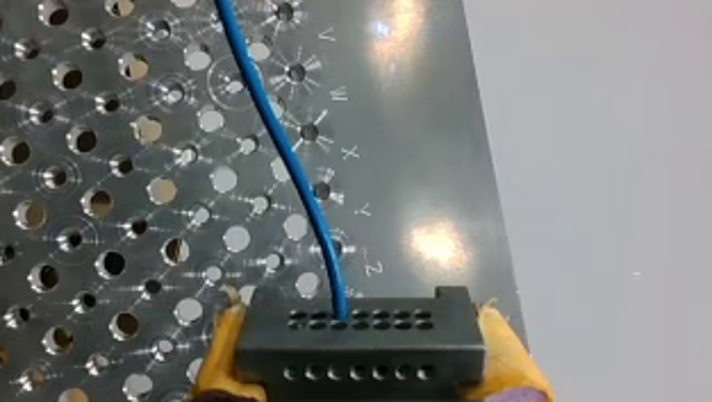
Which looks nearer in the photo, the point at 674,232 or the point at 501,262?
the point at 501,262

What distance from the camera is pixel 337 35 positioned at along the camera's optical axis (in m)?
0.232

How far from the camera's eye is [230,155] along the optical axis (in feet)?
0.734

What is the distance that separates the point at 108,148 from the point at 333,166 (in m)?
0.072

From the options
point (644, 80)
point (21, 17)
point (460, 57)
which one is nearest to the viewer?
point (21, 17)

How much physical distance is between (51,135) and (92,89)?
0.062 feet

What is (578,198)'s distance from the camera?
0.255 metres

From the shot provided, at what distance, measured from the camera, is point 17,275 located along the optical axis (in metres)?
0.210

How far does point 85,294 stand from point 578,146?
0.179 meters

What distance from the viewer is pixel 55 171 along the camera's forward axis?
21.3cm

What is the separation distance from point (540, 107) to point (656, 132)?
0.156ft

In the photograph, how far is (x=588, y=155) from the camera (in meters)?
0.256

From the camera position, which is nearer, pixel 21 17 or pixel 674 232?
pixel 21 17

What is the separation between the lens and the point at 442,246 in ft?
0.777

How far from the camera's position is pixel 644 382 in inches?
10.34

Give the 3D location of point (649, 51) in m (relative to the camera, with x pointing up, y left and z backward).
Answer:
(0.056, -0.109, -0.261)

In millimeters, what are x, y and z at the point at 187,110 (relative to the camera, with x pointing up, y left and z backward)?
(29, 54, -222)
